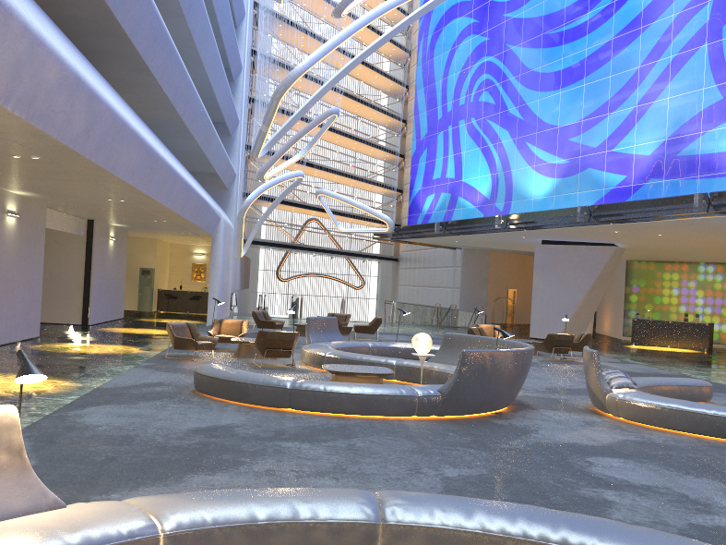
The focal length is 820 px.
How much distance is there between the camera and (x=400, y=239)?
135 ft

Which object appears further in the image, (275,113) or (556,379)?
(275,113)

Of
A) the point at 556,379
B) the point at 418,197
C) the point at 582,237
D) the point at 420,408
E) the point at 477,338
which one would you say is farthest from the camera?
the point at 418,197

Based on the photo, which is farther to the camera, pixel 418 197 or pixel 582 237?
pixel 418 197

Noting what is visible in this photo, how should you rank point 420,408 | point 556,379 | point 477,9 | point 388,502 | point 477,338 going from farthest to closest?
point 477,9
point 556,379
point 477,338
point 420,408
point 388,502

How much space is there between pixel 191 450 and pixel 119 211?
15.1 m

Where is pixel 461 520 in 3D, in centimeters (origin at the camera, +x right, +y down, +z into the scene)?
(61, 153, 504)

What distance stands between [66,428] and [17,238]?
36.0 ft

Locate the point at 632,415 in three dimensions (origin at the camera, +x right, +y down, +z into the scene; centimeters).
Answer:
(390, 207, 1199)

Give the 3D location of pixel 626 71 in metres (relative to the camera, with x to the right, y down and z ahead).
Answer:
(8.69, -6.61, 27.44)

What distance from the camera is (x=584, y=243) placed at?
33977 mm

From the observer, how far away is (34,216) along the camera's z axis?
1986 cm

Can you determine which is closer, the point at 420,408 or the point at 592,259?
the point at 420,408

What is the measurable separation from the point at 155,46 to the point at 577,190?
1773 cm

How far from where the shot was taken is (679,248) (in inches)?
1304

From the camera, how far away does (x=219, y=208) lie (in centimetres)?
3338

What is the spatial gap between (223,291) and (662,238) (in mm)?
17537

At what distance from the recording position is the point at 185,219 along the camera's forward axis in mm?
24056

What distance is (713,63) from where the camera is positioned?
78.8 ft

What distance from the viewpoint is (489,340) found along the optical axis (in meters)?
14.9

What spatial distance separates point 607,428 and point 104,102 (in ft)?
27.7

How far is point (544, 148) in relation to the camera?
31472 millimetres

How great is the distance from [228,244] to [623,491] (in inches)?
1163
